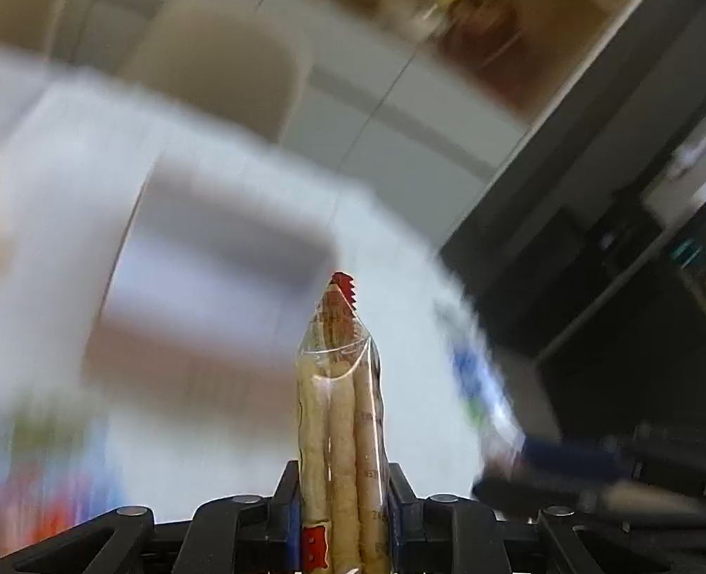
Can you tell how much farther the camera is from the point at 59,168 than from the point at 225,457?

About 12.2 centimeters further away.

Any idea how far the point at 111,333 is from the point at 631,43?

Just about 314.6 centimeters.

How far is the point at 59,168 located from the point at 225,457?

Close to 34.3 centimeters.

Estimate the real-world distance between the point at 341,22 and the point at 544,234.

It comes to 159.6 centimeters.

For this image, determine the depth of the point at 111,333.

I'd say 35.8 centimeters.

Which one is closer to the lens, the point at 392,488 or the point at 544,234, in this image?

Should be the point at 392,488.

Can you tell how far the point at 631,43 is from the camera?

Close to 249.6 centimeters.

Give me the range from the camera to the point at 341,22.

Depth: 127.4 centimeters.

